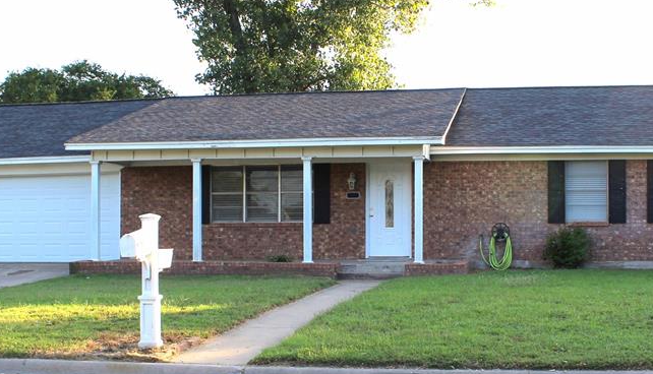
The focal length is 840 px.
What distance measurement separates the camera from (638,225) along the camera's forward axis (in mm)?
16905

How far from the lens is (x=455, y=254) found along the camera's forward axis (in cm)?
1764

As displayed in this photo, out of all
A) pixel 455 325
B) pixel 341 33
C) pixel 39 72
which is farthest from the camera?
pixel 39 72

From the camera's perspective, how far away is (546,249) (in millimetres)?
17012

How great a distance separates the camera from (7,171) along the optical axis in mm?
19935

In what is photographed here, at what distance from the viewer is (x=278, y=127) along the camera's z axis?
17.7 metres

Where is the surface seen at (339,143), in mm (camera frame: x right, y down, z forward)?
(254, -850, 16431)

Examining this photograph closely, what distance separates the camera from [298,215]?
18549 millimetres

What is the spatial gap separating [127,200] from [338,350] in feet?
39.3

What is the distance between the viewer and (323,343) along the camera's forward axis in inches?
346

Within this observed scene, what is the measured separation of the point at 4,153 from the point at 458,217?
414 inches

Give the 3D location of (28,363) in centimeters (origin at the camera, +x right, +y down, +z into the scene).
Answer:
(-296, 176, 855)

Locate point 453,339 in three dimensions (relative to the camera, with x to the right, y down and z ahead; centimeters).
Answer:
(133, 160, 870)

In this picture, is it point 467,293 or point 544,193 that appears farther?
point 544,193

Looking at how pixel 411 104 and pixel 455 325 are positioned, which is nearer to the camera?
pixel 455 325

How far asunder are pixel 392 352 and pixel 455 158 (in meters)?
9.59

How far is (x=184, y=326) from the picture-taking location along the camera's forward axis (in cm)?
1012

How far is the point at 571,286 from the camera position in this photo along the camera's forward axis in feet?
43.1

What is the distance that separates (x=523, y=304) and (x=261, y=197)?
8885mm

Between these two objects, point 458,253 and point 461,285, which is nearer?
point 461,285

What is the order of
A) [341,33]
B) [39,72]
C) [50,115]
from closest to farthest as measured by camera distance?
[50,115] < [341,33] < [39,72]

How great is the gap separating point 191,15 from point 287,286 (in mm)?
19003

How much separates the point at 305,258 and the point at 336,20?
48.9ft
